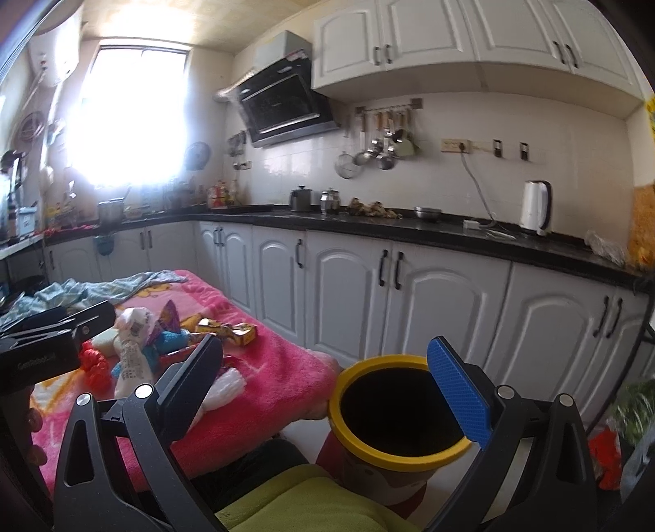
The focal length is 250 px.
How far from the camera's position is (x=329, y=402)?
0.361 metres

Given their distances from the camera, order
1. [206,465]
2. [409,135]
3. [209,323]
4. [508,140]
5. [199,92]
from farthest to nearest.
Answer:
[199,92] > [409,135] > [508,140] > [209,323] > [206,465]

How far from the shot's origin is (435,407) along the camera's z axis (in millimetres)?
431

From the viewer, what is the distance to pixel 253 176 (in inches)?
82.65

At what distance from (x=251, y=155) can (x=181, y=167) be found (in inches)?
28.81

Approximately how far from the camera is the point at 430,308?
763 mm

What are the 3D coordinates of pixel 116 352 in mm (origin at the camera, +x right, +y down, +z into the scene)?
(-367, 147, 308)

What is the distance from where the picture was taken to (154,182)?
6.051 feet

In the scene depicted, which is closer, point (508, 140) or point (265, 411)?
point (265, 411)

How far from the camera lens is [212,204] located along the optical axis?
209.1cm

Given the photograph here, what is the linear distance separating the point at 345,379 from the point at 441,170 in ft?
3.773

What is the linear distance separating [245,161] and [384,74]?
1603 millimetres

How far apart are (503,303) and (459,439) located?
1.575ft

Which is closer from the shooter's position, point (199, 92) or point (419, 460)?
point (419, 460)

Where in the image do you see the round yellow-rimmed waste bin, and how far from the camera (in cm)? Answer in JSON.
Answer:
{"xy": [348, 393], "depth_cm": 42.2}

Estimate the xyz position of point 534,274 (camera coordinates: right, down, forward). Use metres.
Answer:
(0.589, 0.016, 0.524)

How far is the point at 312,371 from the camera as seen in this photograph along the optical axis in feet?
1.222

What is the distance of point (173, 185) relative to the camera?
198.5 cm
